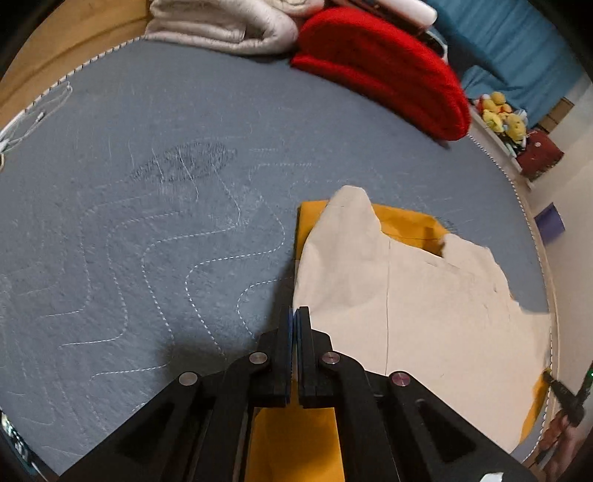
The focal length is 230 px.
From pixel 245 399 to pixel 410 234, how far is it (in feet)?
0.94

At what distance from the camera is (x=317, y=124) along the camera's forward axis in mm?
356

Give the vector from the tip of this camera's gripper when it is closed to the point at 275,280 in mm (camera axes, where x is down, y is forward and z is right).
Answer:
(-6, 84, -18)

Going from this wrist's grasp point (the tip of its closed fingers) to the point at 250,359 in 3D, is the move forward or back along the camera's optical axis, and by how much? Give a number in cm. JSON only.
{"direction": "back", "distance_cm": 5.3}

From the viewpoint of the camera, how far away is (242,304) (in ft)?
0.63

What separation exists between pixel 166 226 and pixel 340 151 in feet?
0.91

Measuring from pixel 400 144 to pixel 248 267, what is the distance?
441 millimetres

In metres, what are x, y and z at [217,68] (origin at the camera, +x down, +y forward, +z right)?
(-0.407, 0.370, -0.175)

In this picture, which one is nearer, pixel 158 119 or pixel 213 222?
pixel 213 222

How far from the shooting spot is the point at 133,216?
0.618 feet

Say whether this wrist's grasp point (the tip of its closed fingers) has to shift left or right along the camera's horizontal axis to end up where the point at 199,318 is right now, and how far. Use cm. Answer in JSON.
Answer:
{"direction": "left", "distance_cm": 7.8}

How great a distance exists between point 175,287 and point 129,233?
0.08 meters

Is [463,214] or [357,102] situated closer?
[463,214]

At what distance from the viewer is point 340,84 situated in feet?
1.65

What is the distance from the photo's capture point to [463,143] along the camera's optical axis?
28.17 inches

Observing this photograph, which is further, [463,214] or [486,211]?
[486,211]

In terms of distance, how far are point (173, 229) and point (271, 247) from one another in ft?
0.33

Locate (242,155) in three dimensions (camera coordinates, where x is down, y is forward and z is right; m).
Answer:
(-0.120, 0.268, -0.067)

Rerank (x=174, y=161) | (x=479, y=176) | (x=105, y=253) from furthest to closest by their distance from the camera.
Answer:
(x=479, y=176), (x=174, y=161), (x=105, y=253)

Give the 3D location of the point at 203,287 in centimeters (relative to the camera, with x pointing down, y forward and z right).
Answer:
(3.3, 18.4, -7.9)

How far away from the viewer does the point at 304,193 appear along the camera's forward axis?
0.895ft

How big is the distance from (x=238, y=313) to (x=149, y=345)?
0.274ft

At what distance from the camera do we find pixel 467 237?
14.38 inches

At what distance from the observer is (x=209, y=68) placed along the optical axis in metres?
0.36

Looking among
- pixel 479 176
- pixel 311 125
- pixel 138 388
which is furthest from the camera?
pixel 479 176

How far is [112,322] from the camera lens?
0.451ft

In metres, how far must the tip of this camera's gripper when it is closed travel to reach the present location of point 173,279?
0.11
